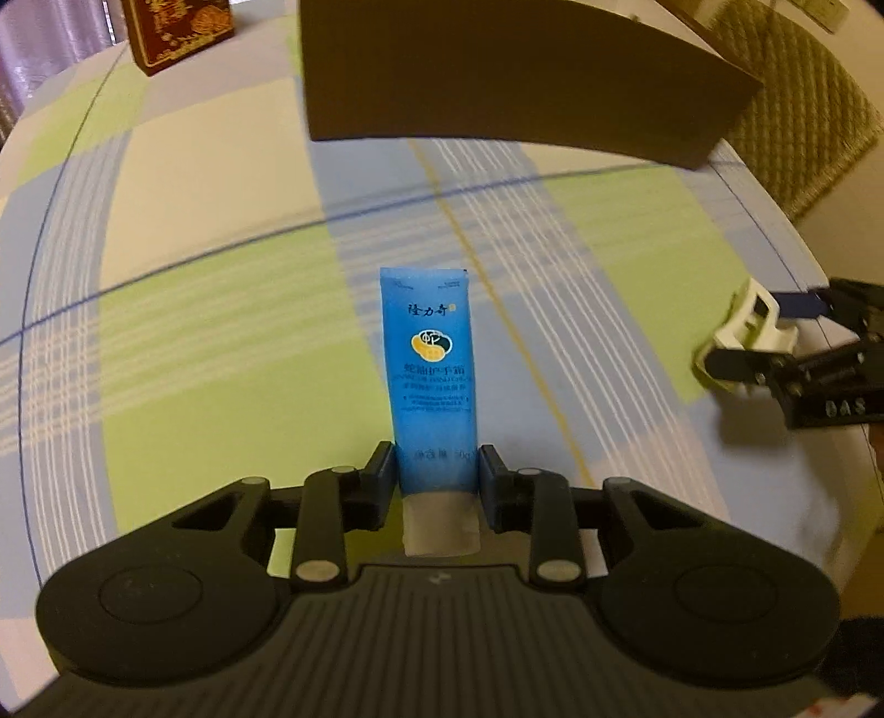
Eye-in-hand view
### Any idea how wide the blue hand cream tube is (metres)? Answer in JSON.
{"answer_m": 0.030}

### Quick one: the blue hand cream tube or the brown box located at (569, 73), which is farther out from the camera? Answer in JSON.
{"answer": "brown box"}

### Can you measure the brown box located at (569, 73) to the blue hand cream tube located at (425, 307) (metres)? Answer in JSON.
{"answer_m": 0.199}

